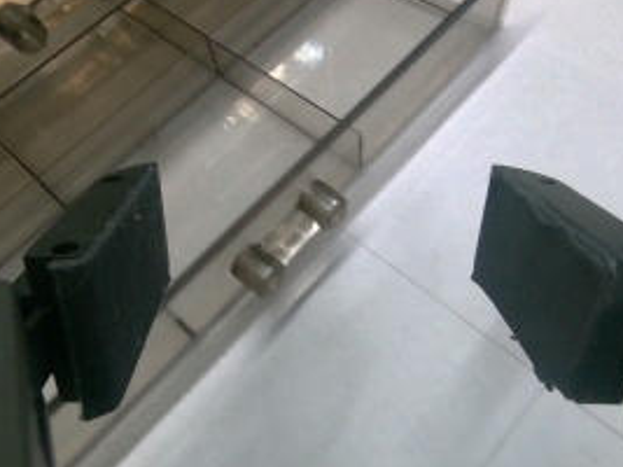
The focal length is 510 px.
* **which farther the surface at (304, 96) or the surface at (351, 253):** the surface at (304, 96)
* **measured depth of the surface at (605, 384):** 7.7 centimeters
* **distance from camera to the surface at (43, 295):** 6.7 centimeters
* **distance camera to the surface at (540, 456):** 11.5 centimeters
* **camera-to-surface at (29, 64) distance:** 13.9 centimeters
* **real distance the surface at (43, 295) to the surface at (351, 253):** 9.0 centimeters
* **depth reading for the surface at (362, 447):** 11.9 centimeters
